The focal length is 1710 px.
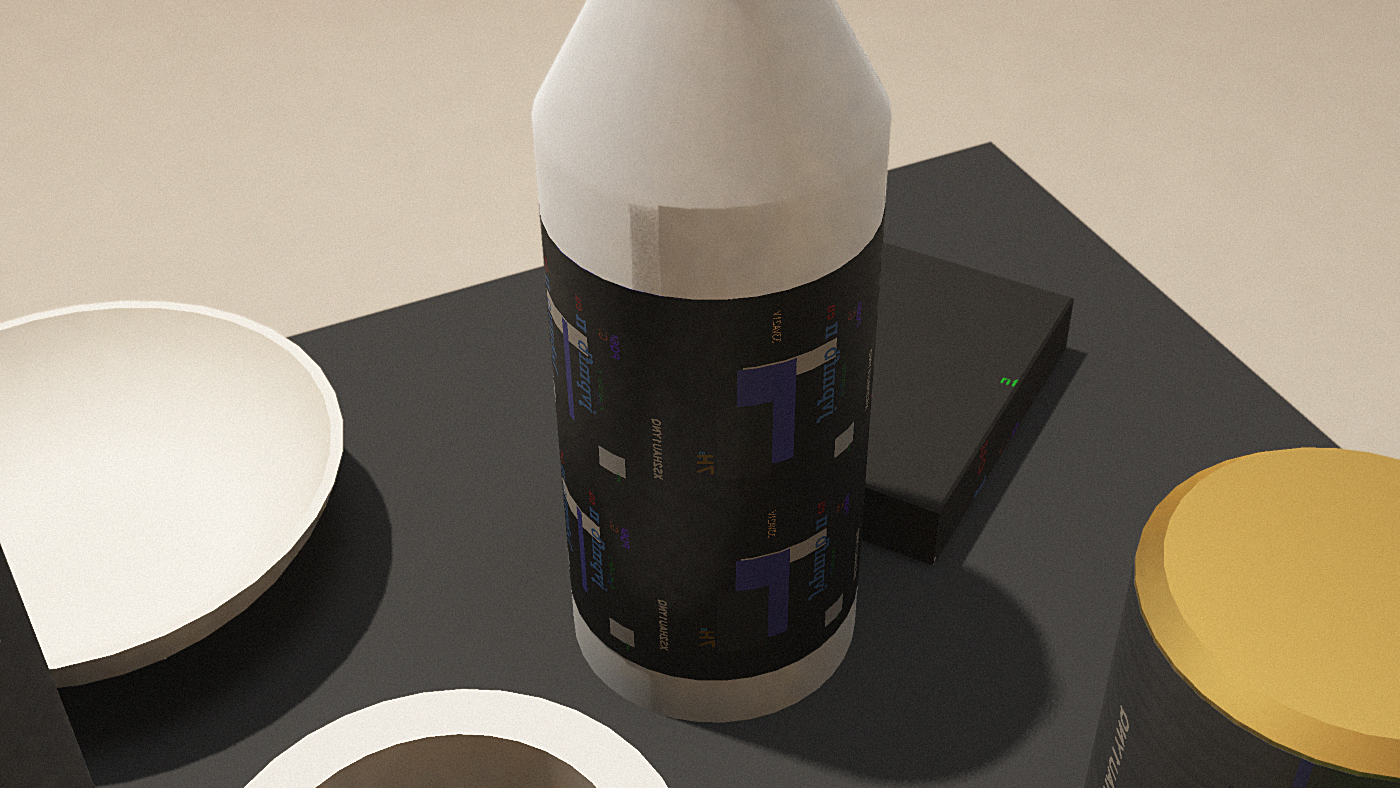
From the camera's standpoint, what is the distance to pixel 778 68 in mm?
304

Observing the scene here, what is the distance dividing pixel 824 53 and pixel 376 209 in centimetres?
148.5

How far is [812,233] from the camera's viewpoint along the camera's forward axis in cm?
31.6

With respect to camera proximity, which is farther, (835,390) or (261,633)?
(261,633)

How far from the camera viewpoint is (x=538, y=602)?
1.408 feet

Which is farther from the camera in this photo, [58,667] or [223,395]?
[223,395]

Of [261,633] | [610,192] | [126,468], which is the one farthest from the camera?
[126,468]

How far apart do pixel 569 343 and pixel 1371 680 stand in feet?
0.53

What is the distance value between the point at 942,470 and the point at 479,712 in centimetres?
13.6

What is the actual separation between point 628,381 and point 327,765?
0.349ft

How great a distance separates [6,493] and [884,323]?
0.795 ft

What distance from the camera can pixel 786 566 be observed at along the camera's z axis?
14.61 inches

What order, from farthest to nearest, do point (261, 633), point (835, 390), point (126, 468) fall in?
point (126, 468)
point (261, 633)
point (835, 390)

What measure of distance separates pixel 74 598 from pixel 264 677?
2.20 inches

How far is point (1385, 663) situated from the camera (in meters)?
0.27

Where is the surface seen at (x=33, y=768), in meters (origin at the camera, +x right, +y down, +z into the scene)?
(-0.115, 0.065, 0.295)

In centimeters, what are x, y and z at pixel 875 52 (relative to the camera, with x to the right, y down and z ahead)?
(20.4, -39.6, 198.5)

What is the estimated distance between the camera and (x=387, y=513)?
45.4 cm

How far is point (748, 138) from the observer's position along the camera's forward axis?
30.4cm

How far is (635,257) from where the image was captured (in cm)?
31.7

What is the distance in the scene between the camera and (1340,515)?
29.4 centimetres

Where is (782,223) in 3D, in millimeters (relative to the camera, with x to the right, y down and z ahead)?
(15, -31, 312)

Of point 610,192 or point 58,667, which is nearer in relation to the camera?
point 610,192
